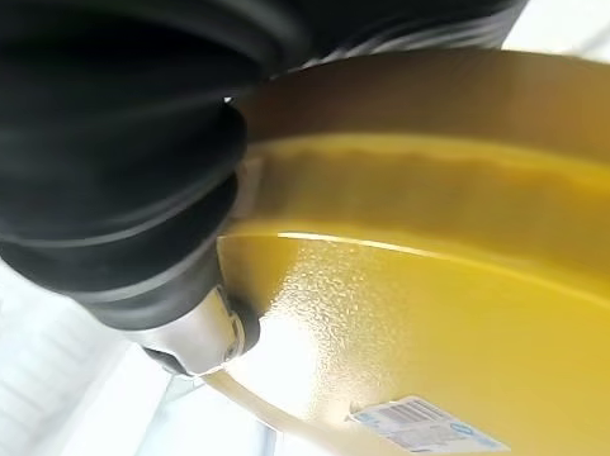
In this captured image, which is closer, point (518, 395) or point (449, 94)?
point (449, 94)

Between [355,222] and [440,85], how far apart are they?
0.087 ft

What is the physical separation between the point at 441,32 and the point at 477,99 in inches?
0.99

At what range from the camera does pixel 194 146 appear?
0.193 ft

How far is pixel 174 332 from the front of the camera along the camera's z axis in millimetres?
85

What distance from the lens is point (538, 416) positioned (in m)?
0.109

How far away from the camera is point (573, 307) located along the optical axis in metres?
0.075

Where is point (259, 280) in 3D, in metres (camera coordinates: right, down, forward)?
(-0.013, 0.015, 0.110)

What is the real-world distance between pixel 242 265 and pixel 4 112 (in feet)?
0.222

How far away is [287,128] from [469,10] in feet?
0.132

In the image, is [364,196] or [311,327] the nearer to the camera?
[364,196]

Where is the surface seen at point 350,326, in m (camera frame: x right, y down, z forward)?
(0.013, 0.027, 0.110)

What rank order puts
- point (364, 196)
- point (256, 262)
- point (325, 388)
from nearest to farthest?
1. point (364, 196)
2. point (256, 262)
3. point (325, 388)

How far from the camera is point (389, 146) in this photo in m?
0.063

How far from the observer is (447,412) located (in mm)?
126

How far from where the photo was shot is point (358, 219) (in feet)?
0.202

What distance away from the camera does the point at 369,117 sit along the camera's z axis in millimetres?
67

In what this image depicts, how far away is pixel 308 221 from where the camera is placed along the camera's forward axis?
66 millimetres

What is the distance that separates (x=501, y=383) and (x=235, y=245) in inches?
3.10

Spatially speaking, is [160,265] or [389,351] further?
[389,351]

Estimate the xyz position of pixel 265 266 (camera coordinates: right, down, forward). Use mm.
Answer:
(-10, 10, 103)

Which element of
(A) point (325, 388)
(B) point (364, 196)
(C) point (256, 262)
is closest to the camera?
(B) point (364, 196)

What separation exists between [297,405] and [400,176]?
144mm
